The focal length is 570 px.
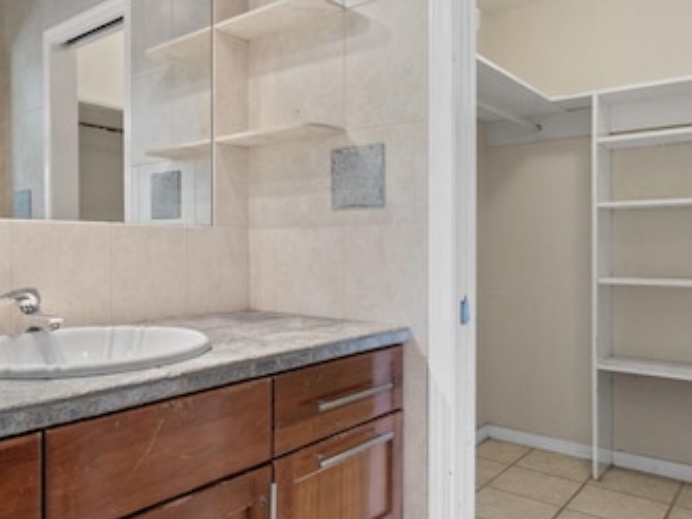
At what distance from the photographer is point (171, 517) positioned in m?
0.95

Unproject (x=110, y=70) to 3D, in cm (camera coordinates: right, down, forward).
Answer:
(-70, -56, 160)

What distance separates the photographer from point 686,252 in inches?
118

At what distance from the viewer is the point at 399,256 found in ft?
5.25

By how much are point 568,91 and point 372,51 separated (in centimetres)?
198

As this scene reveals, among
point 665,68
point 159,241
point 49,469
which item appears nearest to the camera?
point 49,469

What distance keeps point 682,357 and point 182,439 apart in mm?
2790

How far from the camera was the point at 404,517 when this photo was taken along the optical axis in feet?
5.24

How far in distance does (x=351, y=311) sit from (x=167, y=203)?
0.66m

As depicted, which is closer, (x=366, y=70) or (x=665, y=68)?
(x=366, y=70)

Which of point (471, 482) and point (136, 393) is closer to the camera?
point (136, 393)

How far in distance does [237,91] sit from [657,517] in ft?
8.01

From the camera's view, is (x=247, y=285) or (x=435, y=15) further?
(x=247, y=285)

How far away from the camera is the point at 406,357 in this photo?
160cm

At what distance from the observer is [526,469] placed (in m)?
3.09

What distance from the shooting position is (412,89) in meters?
1.58

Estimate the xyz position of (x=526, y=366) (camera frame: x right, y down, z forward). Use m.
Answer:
(0.98, 0.60, 3.41)

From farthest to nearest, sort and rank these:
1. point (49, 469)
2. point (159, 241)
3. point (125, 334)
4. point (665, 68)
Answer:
point (665, 68) > point (159, 241) > point (125, 334) > point (49, 469)

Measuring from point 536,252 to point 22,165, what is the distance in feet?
9.01

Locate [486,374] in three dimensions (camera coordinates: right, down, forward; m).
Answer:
(0.79, 0.67, 3.52)

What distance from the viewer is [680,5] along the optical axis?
298 cm

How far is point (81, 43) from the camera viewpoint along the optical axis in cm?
151

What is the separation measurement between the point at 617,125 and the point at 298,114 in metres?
1.98
